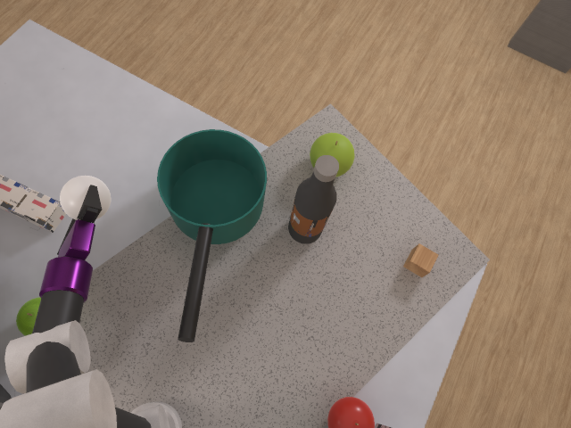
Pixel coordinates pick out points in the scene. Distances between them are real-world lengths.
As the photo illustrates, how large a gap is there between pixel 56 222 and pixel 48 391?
1.471ft

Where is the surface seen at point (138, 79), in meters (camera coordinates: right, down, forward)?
(-0.288, -0.264, 0.840)

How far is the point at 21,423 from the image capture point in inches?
12.19

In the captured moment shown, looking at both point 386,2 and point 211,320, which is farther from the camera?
point 386,2

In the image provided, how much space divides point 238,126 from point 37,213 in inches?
41.38

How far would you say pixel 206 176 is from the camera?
2.519ft

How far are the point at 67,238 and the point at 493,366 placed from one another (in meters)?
1.36

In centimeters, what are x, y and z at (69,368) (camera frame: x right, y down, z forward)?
(-19.9, 14.2, 39.4)

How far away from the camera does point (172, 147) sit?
68.2 cm

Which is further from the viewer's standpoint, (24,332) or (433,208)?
(433,208)

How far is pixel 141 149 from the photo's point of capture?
785 mm

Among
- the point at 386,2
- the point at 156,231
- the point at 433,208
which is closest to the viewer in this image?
the point at 156,231

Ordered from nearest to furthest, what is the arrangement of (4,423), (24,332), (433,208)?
(4,423) → (24,332) → (433,208)

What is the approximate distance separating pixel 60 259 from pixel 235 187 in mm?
321

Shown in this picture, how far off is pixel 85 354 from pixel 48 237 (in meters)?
0.30

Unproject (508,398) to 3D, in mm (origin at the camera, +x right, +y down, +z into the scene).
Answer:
(712, 587, 1363)

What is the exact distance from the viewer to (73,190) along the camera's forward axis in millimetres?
585

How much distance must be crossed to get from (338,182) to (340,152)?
7.6cm

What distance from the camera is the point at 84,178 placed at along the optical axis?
23.55 inches

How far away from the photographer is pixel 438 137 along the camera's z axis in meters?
1.71

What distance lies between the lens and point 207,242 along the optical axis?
62.7cm

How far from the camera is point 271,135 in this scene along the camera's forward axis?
1654 millimetres
